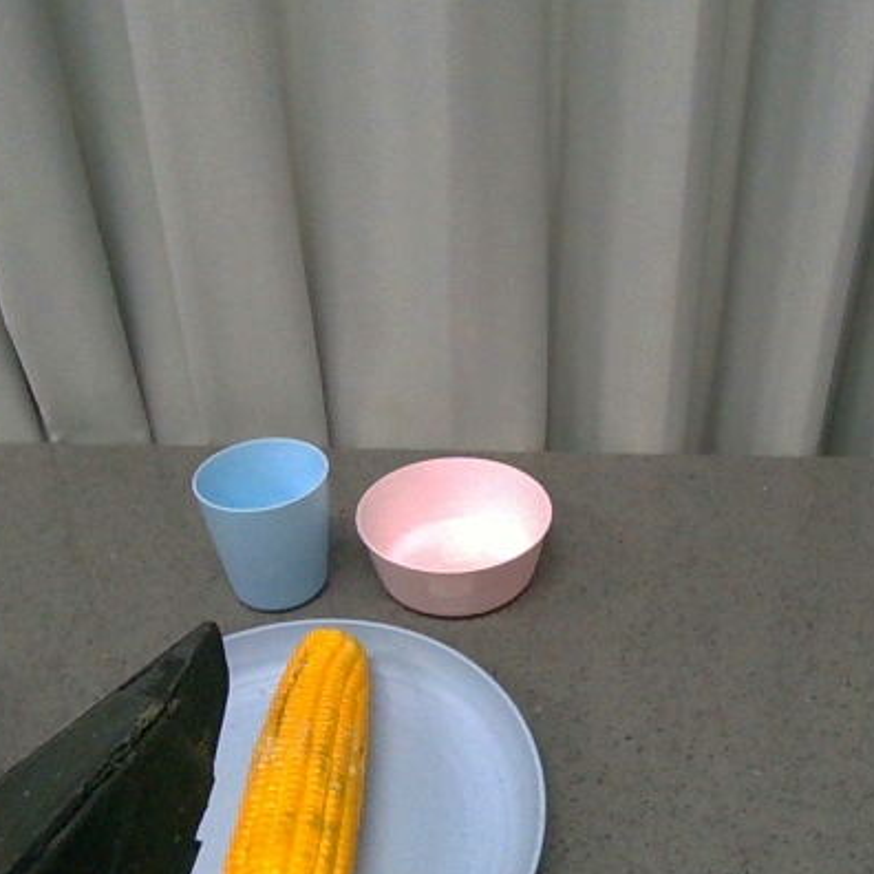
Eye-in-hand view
Prompt: In top-left-origin pixel coordinates, is the y of the cup minus the y of the corn negative or positive?
Response: negative

Prompt: If the robot collected items in top-down order as shown in the photo, which of the corn or the cup would be collected earlier?
Response: the cup

Prompt: Would cropping away the right half of the photo leave the cup in it?
Response: yes

